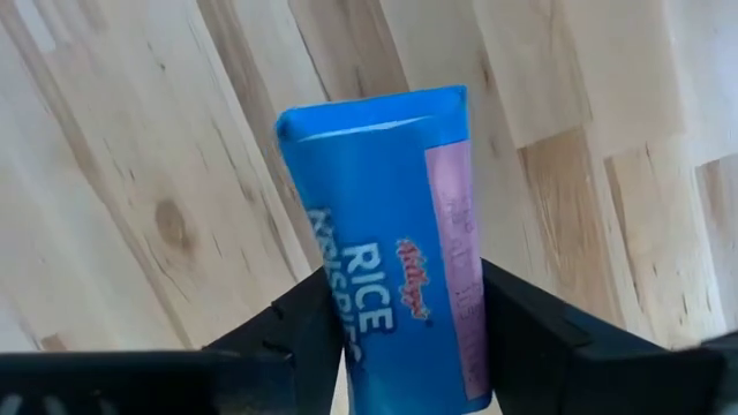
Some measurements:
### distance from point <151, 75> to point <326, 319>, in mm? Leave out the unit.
188

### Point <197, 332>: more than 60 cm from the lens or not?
No

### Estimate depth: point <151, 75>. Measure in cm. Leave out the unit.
19.8

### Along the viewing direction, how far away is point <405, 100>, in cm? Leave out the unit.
7.6

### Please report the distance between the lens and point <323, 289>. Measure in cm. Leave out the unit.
8.3

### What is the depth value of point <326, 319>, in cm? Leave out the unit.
7.9

